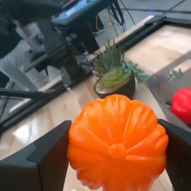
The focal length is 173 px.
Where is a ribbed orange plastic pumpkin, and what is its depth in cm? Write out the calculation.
Location: (117, 140)
Edges: (68, 142), (168, 142)
Size in pixels = 168 - 68 = 100 px
True size ≈ 5.1 cm
Distance from the camera = focal length · true size / size in pixels = 173 · 5.1 / 100 = 8.8 cm
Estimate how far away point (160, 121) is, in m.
0.101
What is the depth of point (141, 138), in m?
0.086
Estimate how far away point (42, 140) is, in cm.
7.6
